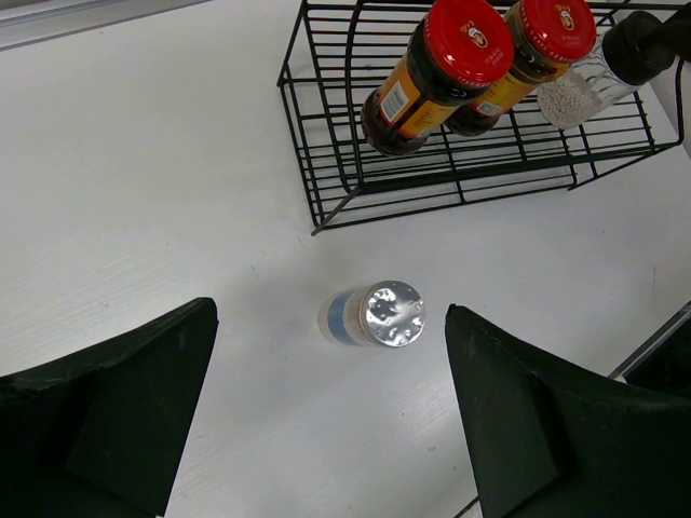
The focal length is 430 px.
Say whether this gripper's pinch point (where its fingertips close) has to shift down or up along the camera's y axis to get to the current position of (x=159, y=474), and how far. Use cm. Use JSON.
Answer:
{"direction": "down", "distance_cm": 3.8}

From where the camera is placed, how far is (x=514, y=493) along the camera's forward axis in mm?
89

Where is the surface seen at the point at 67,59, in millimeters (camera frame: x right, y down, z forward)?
(-298, -218, 450)

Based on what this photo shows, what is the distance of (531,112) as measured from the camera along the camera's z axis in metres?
0.66

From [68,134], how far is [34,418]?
0.47m

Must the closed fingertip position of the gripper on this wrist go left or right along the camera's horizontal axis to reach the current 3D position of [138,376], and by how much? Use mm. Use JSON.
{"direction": "left", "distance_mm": 41}

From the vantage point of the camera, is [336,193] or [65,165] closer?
[65,165]

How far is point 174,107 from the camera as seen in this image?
0.48 metres

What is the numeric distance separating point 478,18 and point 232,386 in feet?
1.31

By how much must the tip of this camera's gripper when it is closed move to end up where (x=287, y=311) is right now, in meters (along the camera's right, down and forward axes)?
(-0.060, 0.038, 0.334)

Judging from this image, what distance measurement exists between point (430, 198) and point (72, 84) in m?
0.43

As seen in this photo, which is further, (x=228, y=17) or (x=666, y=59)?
(x=228, y=17)

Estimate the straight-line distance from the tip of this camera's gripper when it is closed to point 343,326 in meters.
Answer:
0.27

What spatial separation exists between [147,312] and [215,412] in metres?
0.13

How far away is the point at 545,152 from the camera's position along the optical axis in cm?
64.9

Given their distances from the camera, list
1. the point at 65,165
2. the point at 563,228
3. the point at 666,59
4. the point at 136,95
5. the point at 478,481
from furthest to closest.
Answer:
the point at 563,228
the point at 136,95
the point at 65,165
the point at 666,59
the point at 478,481

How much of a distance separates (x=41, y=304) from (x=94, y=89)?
0.771ft

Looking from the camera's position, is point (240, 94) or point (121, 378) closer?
point (121, 378)

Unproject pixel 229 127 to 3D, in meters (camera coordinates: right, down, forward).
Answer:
(-0.136, -0.158, 0.496)

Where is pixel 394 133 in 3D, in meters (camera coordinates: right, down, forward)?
(0.041, -0.108, 0.353)

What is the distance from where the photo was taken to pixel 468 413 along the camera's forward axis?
0.12 m

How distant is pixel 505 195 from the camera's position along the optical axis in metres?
0.61

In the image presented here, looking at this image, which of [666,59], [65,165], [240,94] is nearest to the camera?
[666,59]

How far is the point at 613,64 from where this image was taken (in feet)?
1.28

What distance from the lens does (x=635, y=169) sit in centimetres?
71.3

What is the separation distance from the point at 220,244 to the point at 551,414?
43.7 centimetres

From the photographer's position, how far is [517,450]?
0.09m
